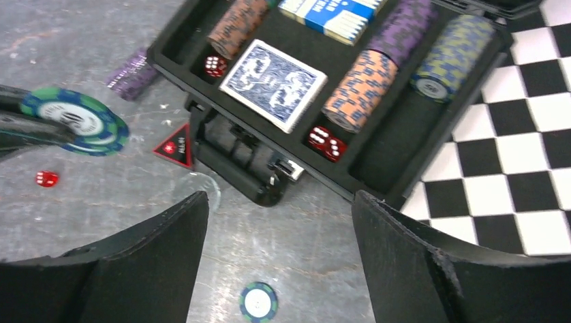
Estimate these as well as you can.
In this image, the depth of the table at (322,270) is roughly 29.7 cm.
Of point (164,292) and point (352,18), the shallower in depth is point (164,292).
Of point (28,116) and point (25,235), the more remote from the camera is point (25,235).
Along the camera's viewing axis, point (496,63) is 25.7 cm out.
Seen from the camera, point (375,208) lies at a depth of 11.4 cm.
Measured in 3D, the distance from point (352,18) to the table at (322,270) is 25.2 cm.
The direct distance between point (267,43) and point (164,292) works out to 27.4 cm.
